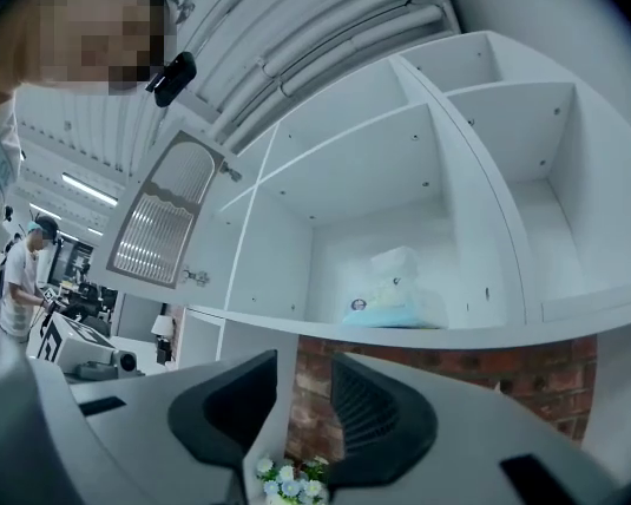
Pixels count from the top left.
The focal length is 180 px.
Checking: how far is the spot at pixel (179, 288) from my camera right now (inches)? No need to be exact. 18 inches
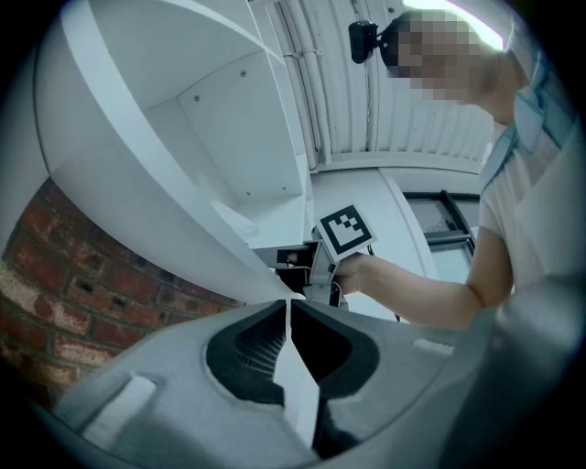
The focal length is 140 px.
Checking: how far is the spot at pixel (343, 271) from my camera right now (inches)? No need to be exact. 7 inches
